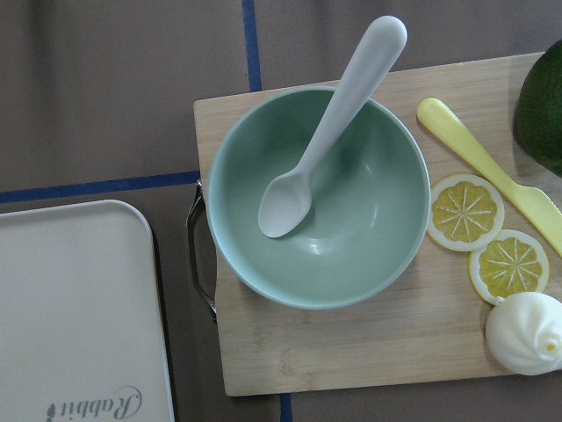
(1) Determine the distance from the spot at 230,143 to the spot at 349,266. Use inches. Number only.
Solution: 4.5
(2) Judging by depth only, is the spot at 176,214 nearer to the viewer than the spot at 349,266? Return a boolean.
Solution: false
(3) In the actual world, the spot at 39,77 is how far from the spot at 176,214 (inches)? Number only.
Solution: 6.7
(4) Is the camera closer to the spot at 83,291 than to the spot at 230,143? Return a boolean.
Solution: false
